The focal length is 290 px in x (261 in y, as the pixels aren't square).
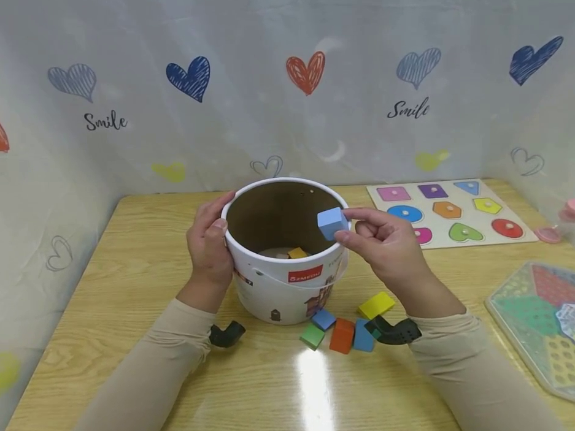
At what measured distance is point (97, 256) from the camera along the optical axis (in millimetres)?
590

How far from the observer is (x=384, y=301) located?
0.519m

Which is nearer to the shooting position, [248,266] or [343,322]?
[248,266]

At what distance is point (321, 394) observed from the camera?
42.4 centimetres

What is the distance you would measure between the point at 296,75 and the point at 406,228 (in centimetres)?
36.0

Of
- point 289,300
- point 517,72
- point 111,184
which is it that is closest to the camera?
point 289,300

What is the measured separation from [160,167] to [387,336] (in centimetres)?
59.2

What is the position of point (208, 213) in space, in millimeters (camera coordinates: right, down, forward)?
(-111, -4, 403)

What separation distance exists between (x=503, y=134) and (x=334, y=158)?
364 millimetres

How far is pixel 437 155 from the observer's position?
2.291 feet

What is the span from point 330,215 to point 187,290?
8.66 inches

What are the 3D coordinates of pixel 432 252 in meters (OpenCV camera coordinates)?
(0.294, 0.084, 0.614)

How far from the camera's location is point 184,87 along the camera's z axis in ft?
1.699

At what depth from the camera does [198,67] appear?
1.614 feet

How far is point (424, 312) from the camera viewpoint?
355 mm

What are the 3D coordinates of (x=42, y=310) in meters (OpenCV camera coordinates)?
(-0.411, 0.177, 0.460)

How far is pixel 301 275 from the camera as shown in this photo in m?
0.371

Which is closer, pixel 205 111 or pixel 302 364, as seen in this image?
pixel 302 364

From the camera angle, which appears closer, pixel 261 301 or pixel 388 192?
pixel 261 301

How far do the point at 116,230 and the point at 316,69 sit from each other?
56.2 cm

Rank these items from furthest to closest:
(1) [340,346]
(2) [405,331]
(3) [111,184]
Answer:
(3) [111,184], (1) [340,346], (2) [405,331]

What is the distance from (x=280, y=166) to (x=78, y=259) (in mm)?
498

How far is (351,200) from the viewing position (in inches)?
28.75
